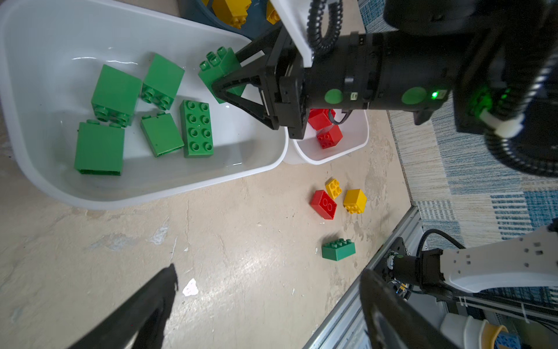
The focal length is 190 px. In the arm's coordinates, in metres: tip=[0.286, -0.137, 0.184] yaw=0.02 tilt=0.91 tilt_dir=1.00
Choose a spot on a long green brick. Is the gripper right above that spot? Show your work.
Long green brick: pixel (196, 132)
Spot straight below the gripper: (181, 247)
Gap right in the image ~ -0.001 m
Gap up in the image ~ 0.125 m
Image right, in the arm's axes = (cos(yaw), sin(yaw)) = (cos(0.02), sin(0.02)) = (1.000, 0.020)
Image up, in the arm's axes = (-sin(yaw), cos(yaw)) = (-0.020, 1.000)
Move = gap right * image right + gap up * image up = -0.001 * (1.000, 0.020) + 0.125 * (-0.020, 1.000) = (-0.004, 0.125) m
New position = tip + move = (0.286, -0.137) + (-0.004, 0.125) = (0.282, -0.012) m
Distance to move = sqrt((-0.004)**2 + 0.125**2) = 0.125 m
Lined up (within 0.02 m)? 0.125 >= 0.02, so no
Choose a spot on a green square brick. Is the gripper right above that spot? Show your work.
Green square brick: pixel (161, 83)
Spot straight below the gripper: (181, 247)
Gap right in the image ~ -0.045 m
Gap up in the image ~ 0.164 m
Image right, in the arm's axes = (cos(yaw), sin(yaw)) = (cos(0.02), sin(0.02)) = (1.000, 0.020)
Image up, in the arm's axes = (-sin(yaw), cos(yaw)) = (-0.020, 1.000)
Move = gap right * image right + gap up * image up = -0.045 * (1.000, 0.020) + 0.164 * (-0.020, 1.000) = (-0.048, 0.163) m
New position = tip + move = (0.286, -0.137) + (-0.048, 0.163) = (0.238, 0.026) m
Distance to move = sqrt((-0.048)**2 + 0.163**2) = 0.170 m
Lined up (within 0.02 m)? 0.170 >= 0.02, so no
